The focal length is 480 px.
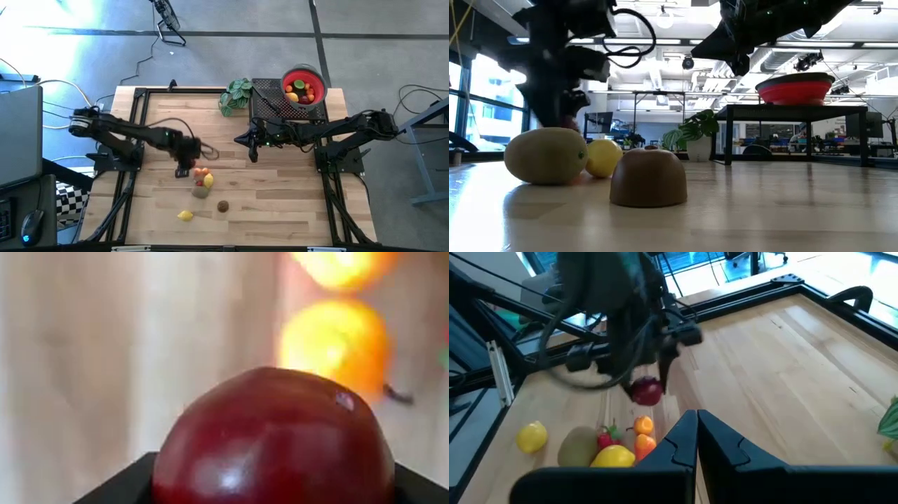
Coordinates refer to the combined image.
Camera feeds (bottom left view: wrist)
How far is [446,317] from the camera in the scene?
155mm

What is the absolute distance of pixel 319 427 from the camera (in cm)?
8.3

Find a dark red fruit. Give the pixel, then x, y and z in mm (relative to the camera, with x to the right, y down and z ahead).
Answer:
(273, 487), at (8, 18, 78)

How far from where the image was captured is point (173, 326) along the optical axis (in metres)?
0.145

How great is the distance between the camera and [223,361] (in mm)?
148

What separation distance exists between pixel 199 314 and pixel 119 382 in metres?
0.032

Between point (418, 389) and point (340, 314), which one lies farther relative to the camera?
point (418, 389)

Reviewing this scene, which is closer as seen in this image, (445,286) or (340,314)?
(340,314)

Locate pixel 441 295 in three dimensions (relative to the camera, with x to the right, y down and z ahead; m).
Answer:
(0.070, -0.027, 0.155)

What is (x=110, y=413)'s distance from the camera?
5.68 inches

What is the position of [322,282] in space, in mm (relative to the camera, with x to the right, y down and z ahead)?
(28, -27, 137)

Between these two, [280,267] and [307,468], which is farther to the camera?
[280,267]

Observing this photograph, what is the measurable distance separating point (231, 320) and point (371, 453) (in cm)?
7.4

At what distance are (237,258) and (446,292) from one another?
0.227ft

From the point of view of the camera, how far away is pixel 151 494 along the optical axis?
8.8 centimetres

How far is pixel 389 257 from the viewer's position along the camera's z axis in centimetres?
12.9

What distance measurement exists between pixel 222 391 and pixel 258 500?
0.023 m

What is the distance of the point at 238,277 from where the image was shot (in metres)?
0.147
